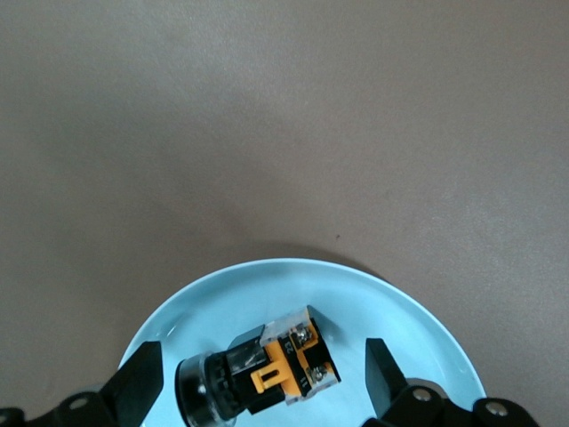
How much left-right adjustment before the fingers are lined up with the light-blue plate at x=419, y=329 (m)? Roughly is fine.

0.07 m to the right, approximately.

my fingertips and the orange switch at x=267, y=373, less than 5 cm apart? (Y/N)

Y

